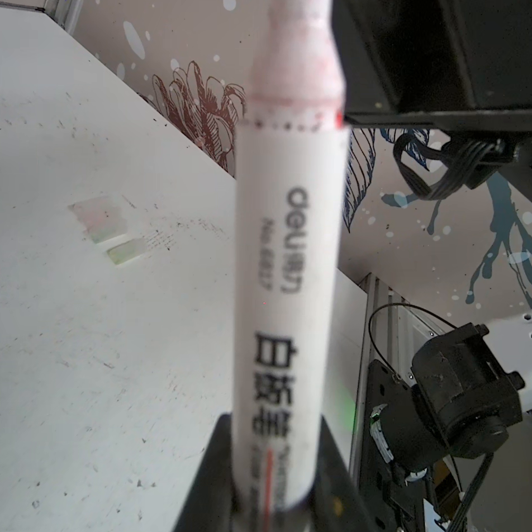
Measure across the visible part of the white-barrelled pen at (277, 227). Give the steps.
True span: about 1.5 cm
Endpoints: (234, 226), (340, 229)
Apparent span = sqrt((340 - 234)^2 + (229 - 226)^2) = 106 px
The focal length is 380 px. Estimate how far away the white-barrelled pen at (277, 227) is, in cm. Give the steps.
Depth = focal length * true span / apparent span = 380 * 1.5 / 106 = 5.4 cm
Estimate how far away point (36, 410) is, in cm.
24.4
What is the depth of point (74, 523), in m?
0.218
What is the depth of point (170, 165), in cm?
54.4
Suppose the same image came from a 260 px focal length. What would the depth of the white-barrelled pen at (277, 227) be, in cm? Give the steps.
Depth = focal length * true span / apparent span = 260 * 1.5 / 106 = 3.7 cm
